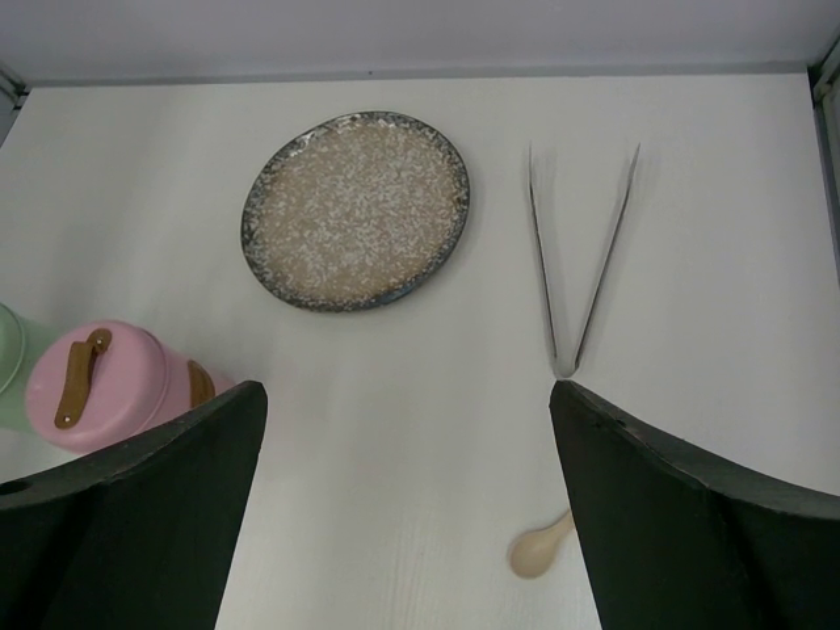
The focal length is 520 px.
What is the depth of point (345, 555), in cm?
47.4
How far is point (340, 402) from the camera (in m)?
0.531
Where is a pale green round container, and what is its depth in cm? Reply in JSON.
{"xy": [24, 340], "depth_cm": 45.0}
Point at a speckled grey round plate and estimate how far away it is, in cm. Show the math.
Location: (355, 213)
Edge pixels: (244, 211), (467, 211)
Span in the image = 467 − 244 = 223 px
Actual span ≈ 27.1 cm
Depth = focal length × actual span / span in the image = 520 × 27.1 / 223 = 63.2 cm
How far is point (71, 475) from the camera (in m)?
0.079
